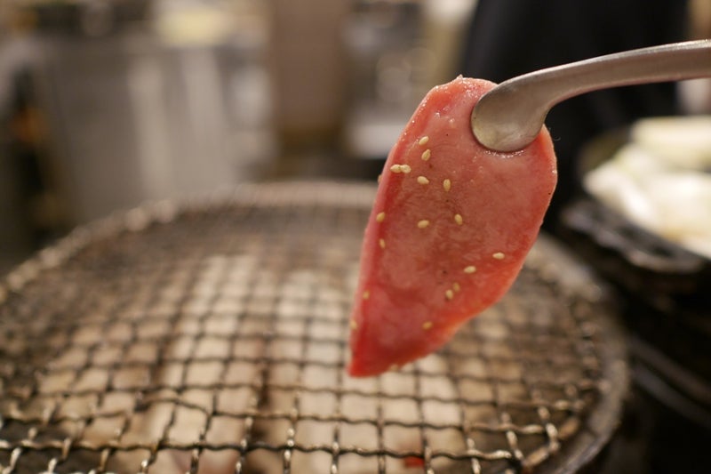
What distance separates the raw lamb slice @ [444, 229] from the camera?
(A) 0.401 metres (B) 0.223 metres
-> B
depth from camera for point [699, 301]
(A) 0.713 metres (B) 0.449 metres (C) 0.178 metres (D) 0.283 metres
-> D
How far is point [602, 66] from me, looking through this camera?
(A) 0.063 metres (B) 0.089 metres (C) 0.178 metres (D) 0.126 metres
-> C
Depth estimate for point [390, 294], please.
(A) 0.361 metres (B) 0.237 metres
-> B
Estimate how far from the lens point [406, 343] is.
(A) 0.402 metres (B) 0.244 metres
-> B
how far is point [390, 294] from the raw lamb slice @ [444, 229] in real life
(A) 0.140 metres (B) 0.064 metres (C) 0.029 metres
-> C
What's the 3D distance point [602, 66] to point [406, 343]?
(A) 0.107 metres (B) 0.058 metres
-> A
